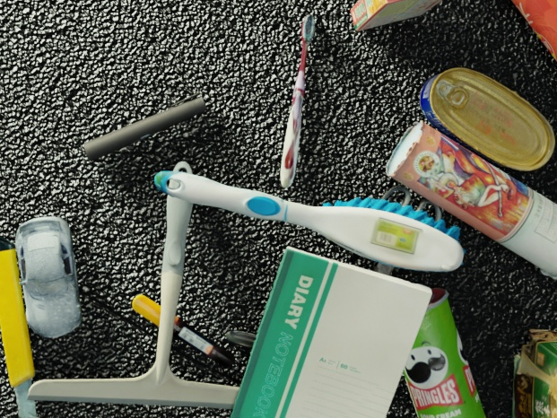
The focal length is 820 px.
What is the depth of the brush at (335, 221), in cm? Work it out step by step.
Opposite edges: (155, 174), (463, 250)
Actual size across the view ~ 31.9 cm
Apparent size = sqrt((463 - 155)**2 + (250 - 174)**2) = 317 px
Distance = focal length * actual size / apparent size = 820 * 31.9 / 317 = 82.5 cm
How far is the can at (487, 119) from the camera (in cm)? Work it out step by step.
Opposite edges: (427, 80), (552, 155)
Actual size across the view ~ 15.6 cm
Apparent size = sqrt((552 - 427)**2 + (155 - 80)**2) = 146 px
Distance = focal length * actual size / apparent size = 820 * 15.6 / 146 = 87.6 cm
